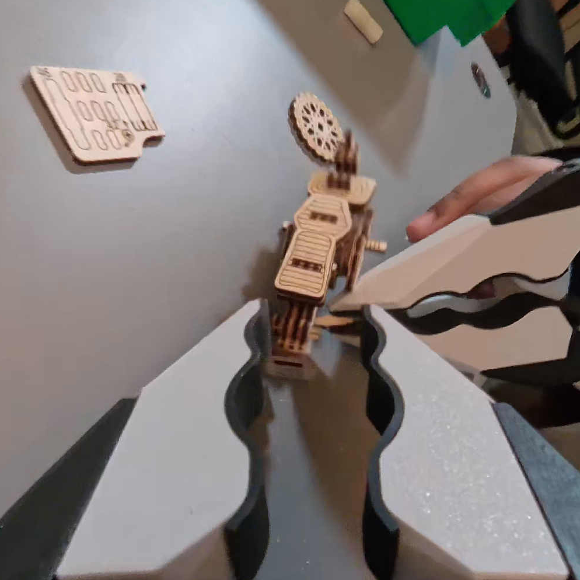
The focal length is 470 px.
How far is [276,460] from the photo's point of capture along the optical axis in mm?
152

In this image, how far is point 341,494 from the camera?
16.5 cm

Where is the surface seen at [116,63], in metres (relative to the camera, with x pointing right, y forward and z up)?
(-0.055, 0.170, 0.071)

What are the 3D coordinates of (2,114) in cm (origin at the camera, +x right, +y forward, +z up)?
(-7.5, 13.8, 4.4)

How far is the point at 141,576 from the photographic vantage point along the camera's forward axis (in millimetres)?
60

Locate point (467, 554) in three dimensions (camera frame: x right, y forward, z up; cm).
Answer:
(2.5, 6.0, -3.7)

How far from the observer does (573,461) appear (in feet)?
0.809

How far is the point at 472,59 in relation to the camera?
450 millimetres

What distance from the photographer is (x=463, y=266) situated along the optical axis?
0.167 m

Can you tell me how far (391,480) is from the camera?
0.237ft

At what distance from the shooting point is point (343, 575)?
6.00 inches

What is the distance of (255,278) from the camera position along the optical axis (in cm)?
17.7
